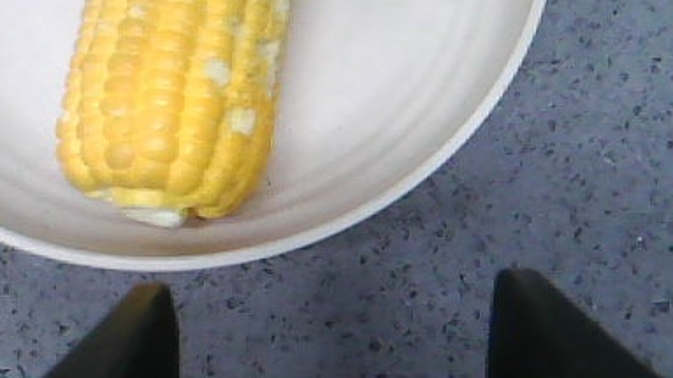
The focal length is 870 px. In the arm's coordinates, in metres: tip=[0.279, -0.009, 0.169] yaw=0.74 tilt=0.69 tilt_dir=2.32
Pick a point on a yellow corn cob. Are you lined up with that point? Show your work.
Yellow corn cob: at (166, 125)
Spot straight below the gripper: (324, 357)
Gap right in the image ≈ -0.033 m
Gap up in the image ≈ 0.044 m
Image right, in the arm's axes = (cos(yaw), sin(yaw)) = (cos(0.74), sin(0.74)) = (0.738, 0.674)
Image up, in the arm's axes = (-sin(yaw), cos(yaw)) = (-0.674, 0.738)
Move = gap right * image right + gap up * image up = -0.033 * (0.738, 0.674) + 0.044 * (-0.674, 0.738) = (-0.054, 0.010) m
Target = tip + move = (0.279, -0.009) + (-0.054, 0.010) = (0.225, 0.001) m
Distance to move = sqrt((-0.054)^2 + 0.010^2) = 0.055 m
Lined up (within 0.02 m)? 0.055 >= 0.02, so no
